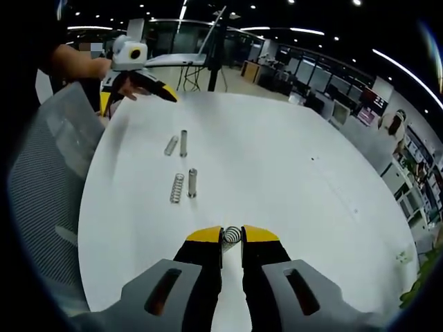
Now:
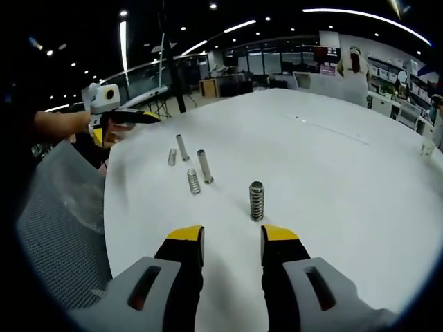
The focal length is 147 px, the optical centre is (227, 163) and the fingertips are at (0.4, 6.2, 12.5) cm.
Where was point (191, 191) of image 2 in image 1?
[171, 197]
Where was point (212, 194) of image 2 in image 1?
[188, 210]
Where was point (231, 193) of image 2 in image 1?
[207, 216]
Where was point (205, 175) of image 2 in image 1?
[190, 188]
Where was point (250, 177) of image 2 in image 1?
[231, 210]
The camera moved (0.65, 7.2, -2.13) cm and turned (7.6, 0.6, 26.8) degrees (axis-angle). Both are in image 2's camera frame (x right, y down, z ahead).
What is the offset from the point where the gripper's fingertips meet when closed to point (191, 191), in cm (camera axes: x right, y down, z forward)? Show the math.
Match in image 1: (171, 197)
Lens distortion: too large to triangulate
Depth by eye ≈ 22.3 cm
Right of the camera = (x − centre x) × depth ÷ focal length = (191 − 227) × 22.3 ÷ 147 = -5.5 cm
Down from the camera = (y − centre y) × depth ÷ focal length = (191 − 163) × 22.3 ÷ 147 = 4.2 cm
From the fingertips = (right, down, depth) − fingertips = (-5.5, 4.2, 22.3) − (0.4, 6.2, 12.5) = (-5.9, -2.0, 9.8) cm
Is that point where the fingertips would close? no
